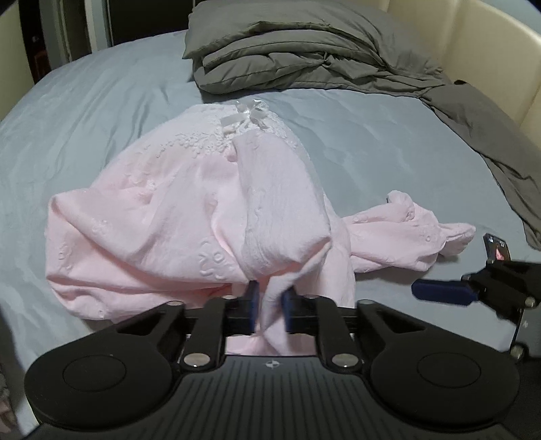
Input: Quick sanity check: the pink embroidered garment located at <162, 216> more than 100 millimetres out from the camera? Format: JSON
Output: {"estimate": true}
Input: Quick sanity check: pixel <144, 27> more than 1000 millimetres out from the camera? Format: JSON
Output: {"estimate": true}
Input: Quick sanity check: the light blue sheet located at <84, 118> more than 910 millimetres out from the camera? Format: JSON
Output: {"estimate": false}
Input: Quick sanity check: pixel <140, 101> more than 1000 millimetres out from the camera? Format: JSON
Output: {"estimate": false}
Input: Quick sanity check: pixel <75, 145> more than 200 millimetres out from the camera? Format: JSON
Output: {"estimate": true}
Input: Quick sanity check: pixel <342, 114> more than 200 millimetres out from the camera? Format: JSON
Output: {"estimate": true}
Input: Let me know whether pixel <263, 94> is farther from the camera than 200 millimetres. Format: JSON
Output: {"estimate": true}
Input: Is pixel <320, 427> less than 90 millimetres away from where the picture was taken? Format: JSON
Output: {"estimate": true}
